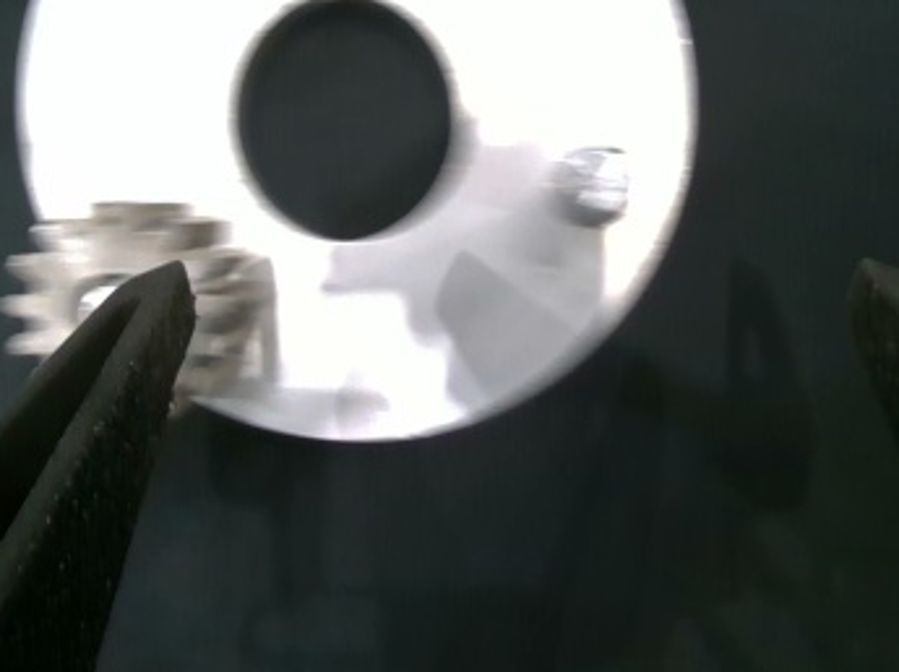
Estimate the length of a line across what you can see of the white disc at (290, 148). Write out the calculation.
True span ≈ 14.1 cm
Edge pixels: (24, 148), (691, 148)
Apparent span = 691 - 24 = 667 px
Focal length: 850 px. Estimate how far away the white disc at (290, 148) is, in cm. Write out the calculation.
Depth = focal length · true span / apparent span = 850 · 14.1 / 667 = 18.0 cm
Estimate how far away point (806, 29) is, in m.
0.170
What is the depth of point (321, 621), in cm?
19.9
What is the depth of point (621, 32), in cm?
16.7
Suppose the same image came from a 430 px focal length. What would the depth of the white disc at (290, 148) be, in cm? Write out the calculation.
Depth = focal length · true span / apparent span = 430 · 14.1 / 667 = 9.1 cm
